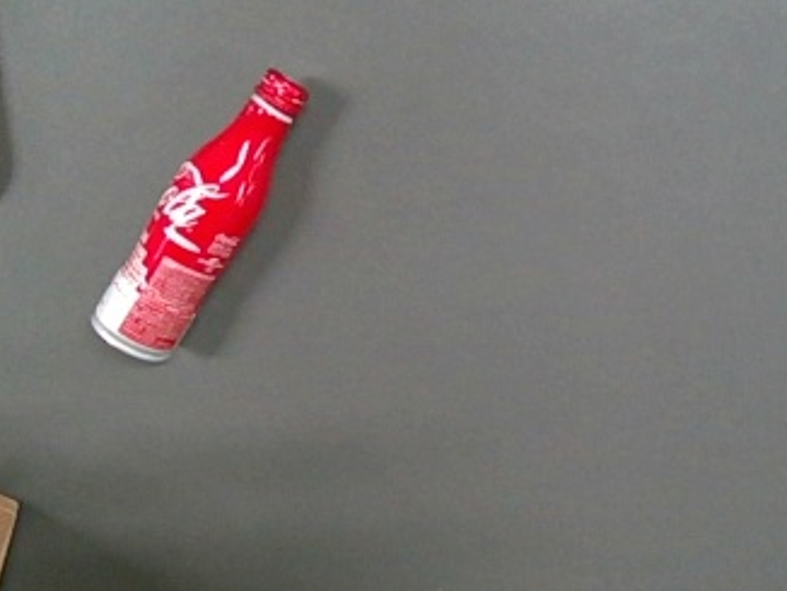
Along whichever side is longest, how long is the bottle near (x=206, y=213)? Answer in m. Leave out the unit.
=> 0.188
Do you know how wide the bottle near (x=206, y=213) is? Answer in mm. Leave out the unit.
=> 50
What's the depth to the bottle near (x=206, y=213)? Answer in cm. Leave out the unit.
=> 52.9
